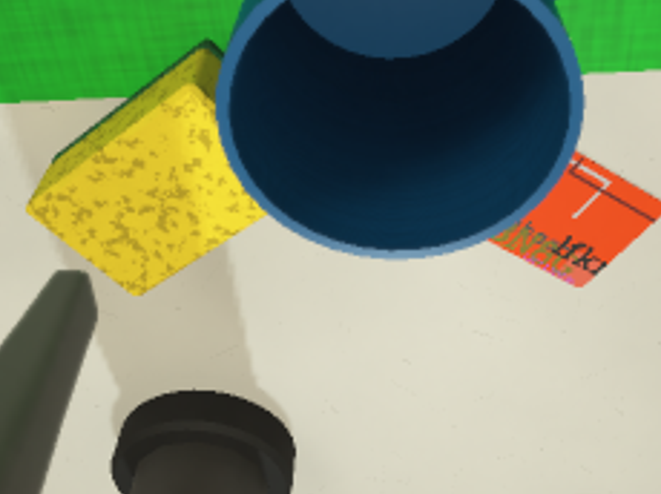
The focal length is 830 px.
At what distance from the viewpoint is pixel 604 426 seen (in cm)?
41.8

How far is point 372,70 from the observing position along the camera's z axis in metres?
0.277

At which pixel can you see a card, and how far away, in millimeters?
(581, 222), 334 millimeters

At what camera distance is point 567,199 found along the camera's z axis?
326 millimetres

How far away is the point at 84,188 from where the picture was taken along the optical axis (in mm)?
291

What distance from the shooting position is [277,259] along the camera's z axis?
35.6 centimetres

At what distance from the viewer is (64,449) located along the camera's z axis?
17.74 inches

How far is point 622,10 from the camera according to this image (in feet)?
0.892

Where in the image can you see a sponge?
[148,179]

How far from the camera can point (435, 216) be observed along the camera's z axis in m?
0.216

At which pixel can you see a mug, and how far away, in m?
(418,53), 0.283 m
